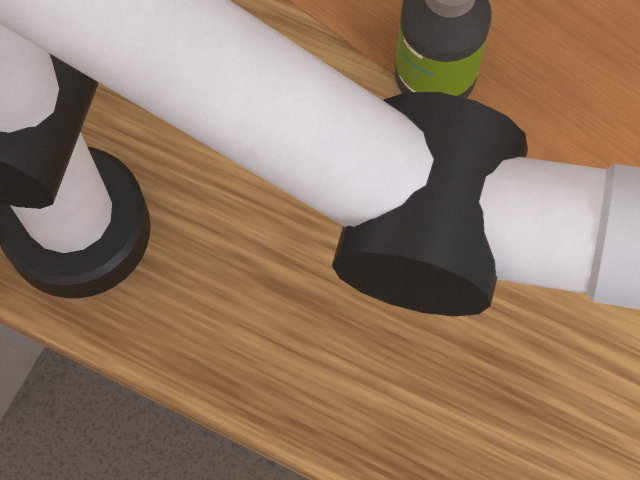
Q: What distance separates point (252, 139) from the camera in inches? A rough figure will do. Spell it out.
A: Eighteen inches.
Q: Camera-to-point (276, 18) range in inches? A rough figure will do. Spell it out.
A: Thirty-two inches.
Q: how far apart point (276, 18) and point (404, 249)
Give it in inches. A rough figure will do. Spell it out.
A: Fourteen inches.
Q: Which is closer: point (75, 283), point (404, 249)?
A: Point (404, 249).
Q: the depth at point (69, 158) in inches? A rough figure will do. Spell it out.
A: Twenty-four inches.
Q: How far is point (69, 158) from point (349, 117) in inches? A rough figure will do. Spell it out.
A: Seven inches.
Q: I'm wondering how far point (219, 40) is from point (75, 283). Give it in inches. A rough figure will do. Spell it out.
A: Twelve inches.
